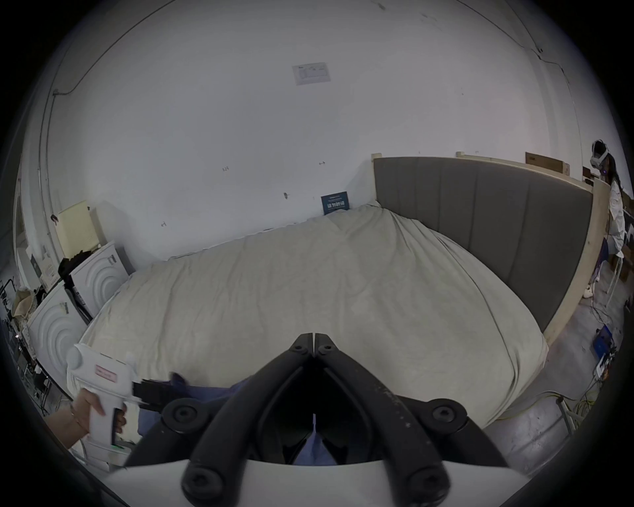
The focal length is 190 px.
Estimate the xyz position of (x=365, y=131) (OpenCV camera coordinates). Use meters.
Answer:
(0.316, -0.795, 1.025)

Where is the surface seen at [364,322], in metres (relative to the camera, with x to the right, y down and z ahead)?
(0.105, 0.153, 0.393)

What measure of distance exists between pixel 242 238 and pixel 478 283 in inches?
47.09

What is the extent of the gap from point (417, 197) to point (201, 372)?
2.990 feet

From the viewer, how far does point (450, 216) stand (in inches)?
19.51

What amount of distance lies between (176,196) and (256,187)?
60.1cm

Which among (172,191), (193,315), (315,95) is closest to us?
(193,315)

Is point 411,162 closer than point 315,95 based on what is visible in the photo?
Yes

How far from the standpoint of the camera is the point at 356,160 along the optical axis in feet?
3.63

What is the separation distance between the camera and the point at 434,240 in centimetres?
54.9

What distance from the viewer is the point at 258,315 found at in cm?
47.4

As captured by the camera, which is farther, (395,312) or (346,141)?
(346,141)

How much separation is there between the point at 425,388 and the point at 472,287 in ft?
0.92

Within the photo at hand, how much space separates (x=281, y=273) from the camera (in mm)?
637

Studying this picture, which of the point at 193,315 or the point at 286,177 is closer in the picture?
the point at 193,315

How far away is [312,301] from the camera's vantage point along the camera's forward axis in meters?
0.49

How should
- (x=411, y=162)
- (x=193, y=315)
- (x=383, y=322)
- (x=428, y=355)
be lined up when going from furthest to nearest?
(x=411, y=162), (x=193, y=315), (x=383, y=322), (x=428, y=355)

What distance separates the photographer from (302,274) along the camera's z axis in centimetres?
60.0

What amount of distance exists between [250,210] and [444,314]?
117.5 cm

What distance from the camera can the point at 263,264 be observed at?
28.46 inches

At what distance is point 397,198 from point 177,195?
1.39 m

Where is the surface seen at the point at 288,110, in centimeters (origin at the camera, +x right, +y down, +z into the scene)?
(-17.5, -87.5, 92.1)

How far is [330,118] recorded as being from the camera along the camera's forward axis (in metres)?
0.97
